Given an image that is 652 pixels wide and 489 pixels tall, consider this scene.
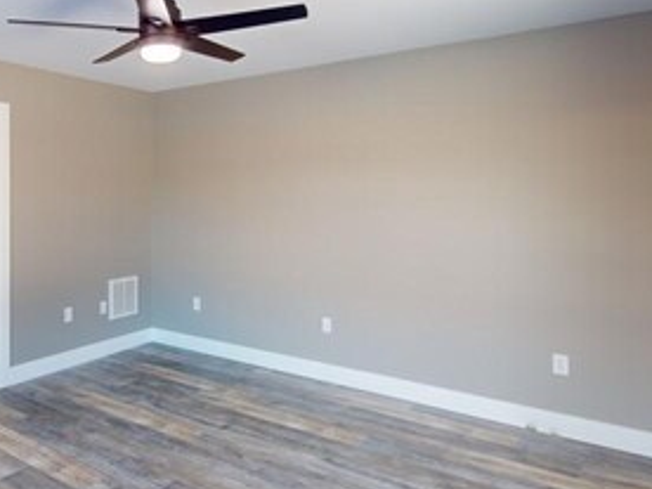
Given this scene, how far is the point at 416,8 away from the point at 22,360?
3.67 meters

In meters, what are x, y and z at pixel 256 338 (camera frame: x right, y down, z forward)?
(-0.65, 0.82, 4.98)

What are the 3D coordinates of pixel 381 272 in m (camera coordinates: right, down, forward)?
(0.35, 0.21, 4.46)

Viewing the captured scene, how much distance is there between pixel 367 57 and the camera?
14.3 feet

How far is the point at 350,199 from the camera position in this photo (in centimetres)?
453

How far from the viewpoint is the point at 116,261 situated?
502cm

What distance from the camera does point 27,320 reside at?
413 cm

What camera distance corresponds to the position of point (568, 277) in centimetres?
389

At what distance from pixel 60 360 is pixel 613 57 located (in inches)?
171

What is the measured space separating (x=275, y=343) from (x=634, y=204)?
2644mm

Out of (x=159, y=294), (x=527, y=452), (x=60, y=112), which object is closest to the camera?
(x=527, y=452)

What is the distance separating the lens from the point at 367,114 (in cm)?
442

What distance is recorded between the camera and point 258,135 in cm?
487

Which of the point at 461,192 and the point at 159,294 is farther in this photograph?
the point at 159,294

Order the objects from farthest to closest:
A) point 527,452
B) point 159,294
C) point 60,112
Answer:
point 159,294 > point 60,112 > point 527,452

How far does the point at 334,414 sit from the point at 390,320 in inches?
33.4

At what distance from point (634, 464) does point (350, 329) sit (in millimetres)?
1829

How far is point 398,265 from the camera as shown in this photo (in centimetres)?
440

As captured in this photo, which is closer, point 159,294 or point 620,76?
point 620,76

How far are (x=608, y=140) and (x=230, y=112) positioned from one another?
2752 millimetres

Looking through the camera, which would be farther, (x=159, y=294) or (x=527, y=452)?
(x=159, y=294)

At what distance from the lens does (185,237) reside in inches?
207

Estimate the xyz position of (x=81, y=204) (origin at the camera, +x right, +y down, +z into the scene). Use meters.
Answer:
(-2.13, -0.35, 4.61)
